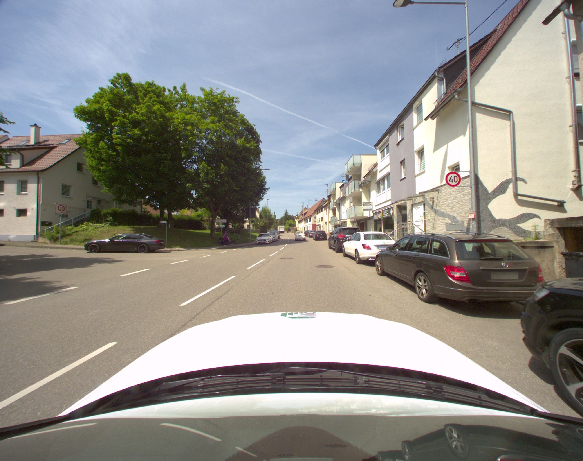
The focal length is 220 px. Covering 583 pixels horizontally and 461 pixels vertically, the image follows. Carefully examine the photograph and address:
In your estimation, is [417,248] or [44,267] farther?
[44,267]

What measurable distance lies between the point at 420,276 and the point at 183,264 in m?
10.1

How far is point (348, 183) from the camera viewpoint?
30.9m

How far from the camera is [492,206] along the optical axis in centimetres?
840

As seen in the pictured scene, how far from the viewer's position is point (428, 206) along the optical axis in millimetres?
11568

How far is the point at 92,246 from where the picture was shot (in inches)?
618

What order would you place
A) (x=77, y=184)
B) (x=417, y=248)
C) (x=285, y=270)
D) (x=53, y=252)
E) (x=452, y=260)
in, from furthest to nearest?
(x=77, y=184), (x=53, y=252), (x=285, y=270), (x=417, y=248), (x=452, y=260)

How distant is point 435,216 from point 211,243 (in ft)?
69.2

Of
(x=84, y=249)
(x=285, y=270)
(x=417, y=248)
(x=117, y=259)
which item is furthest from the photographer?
(x=84, y=249)

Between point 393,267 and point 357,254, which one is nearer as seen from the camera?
point 393,267

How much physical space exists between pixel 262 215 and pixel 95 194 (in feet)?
122

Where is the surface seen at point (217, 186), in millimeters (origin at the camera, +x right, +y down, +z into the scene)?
(-9051, -4830, 25310)

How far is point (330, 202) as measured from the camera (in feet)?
128

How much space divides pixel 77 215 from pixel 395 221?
31142 mm

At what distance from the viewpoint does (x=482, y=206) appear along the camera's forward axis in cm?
836

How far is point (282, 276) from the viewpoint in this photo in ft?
24.6

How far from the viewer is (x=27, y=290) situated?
6.20 meters

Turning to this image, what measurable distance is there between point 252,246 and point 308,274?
17518mm

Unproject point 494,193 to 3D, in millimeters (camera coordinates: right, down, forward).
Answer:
(7633, -1343, 8392)

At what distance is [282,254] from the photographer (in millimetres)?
14695

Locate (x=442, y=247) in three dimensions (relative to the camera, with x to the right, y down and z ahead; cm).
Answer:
(284, 34, 421)

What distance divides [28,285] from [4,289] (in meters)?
0.45

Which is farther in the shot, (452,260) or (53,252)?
(53,252)
